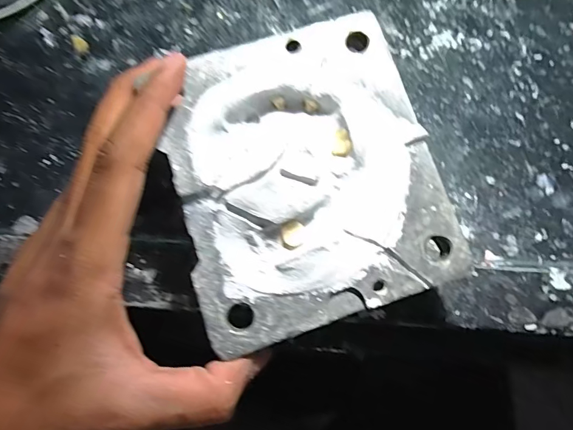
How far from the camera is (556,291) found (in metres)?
0.22

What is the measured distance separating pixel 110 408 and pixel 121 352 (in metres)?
0.02

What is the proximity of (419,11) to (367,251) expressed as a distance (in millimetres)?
198

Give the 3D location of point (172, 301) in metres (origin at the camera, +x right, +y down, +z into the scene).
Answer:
(-0.057, 0.043, 0.212)

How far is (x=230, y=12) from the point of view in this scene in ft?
0.94

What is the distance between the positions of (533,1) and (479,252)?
198 millimetres

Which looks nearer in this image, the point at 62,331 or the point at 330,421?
the point at 62,331

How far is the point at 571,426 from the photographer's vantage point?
0.96 m

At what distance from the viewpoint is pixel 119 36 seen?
277mm

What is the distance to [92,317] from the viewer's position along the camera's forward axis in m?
0.16

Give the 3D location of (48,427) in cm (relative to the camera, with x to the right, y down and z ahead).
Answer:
(-8.8, 7.8, 15.6)

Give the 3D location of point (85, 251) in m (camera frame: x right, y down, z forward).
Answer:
(-0.075, 0.013, 0.156)

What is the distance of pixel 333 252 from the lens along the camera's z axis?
0.583 feet

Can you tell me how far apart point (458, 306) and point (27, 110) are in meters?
0.27

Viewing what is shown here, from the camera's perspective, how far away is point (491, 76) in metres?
0.27

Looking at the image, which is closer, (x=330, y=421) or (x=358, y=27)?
(x=358, y=27)

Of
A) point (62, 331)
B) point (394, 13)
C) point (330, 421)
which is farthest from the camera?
point (330, 421)

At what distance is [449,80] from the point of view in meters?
0.27

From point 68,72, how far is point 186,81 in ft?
0.42

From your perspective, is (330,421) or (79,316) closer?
(79,316)

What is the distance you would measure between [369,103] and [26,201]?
0.19 m

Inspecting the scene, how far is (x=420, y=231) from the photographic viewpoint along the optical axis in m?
0.18

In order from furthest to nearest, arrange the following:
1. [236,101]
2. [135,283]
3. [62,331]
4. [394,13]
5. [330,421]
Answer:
1. [330,421]
2. [394,13]
3. [135,283]
4. [236,101]
5. [62,331]
